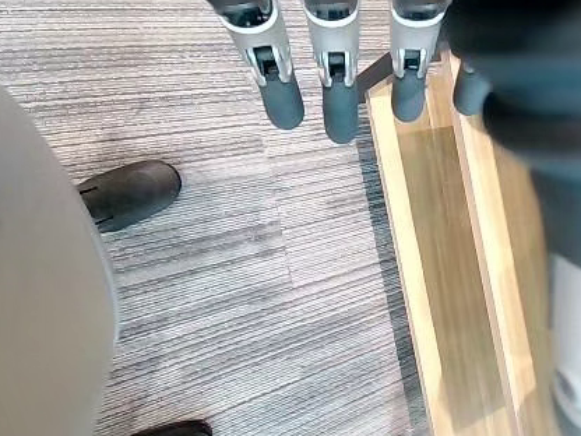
Q: The floor at (252, 309) to the spot at pixel (510, 200), how far (mm)? A rough figure will do. Just the number.
A: 362
